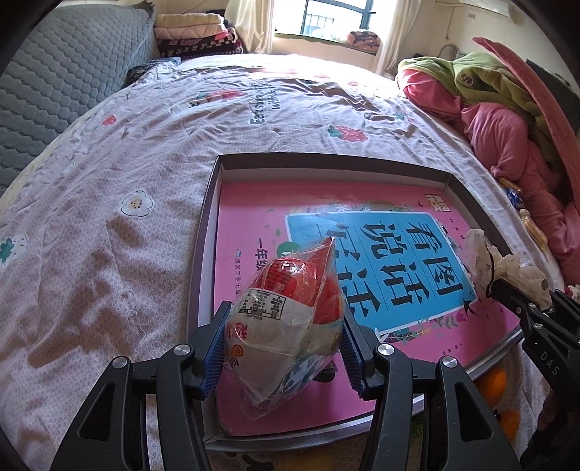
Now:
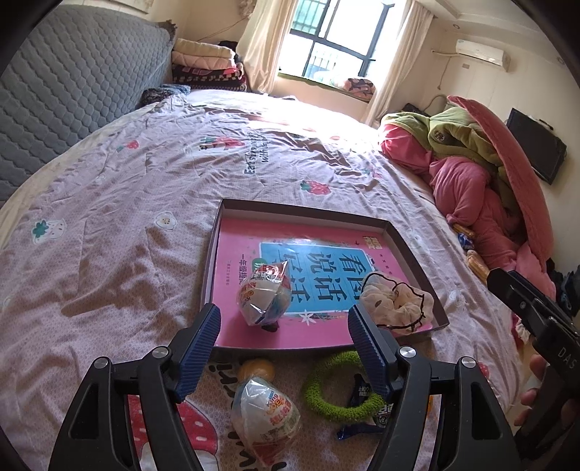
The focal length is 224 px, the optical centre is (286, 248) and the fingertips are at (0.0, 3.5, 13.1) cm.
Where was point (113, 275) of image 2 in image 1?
[67, 307]
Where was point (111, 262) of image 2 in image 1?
[68, 283]
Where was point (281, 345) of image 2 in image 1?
[339, 413]
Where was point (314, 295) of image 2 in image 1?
[386, 299]
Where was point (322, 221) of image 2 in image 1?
[369, 175]
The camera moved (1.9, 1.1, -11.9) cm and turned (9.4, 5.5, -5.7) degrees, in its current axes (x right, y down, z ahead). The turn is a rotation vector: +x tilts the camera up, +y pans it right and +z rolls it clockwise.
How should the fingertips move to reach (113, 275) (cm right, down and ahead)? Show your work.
Match in image 1: (67, 307)
Lens distortion: too large to triangulate
Depth ~ 20.3 cm
Right of the camera ~ -20.2 cm
Down from the camera ~ 3.2 cm
From the fingertips = (right, down, depth) - fingertips = (-20.2, 3.2, 20.3) - (0.0, 3.5, 13.1) = (-20.2, -0.3, 7.2) cm
Would closing now pinch that exact spot? no
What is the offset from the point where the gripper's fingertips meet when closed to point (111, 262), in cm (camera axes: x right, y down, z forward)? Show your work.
Match in image 1: (68, 283)
Lens distortion: too large to triangulate
Depth ~ 21.2 cm
Right of the camera ~ -21.5 cm
Down from the camera ~ 1.7 cm
From the fingertips = (right, down, depth) - fingertips = (-21.5, 1.7, 21.2) - (0.0, 3.5, 13.1) = (-21.5, -1.8, 8.1) cm
Would closing now pinch that exact spot? no
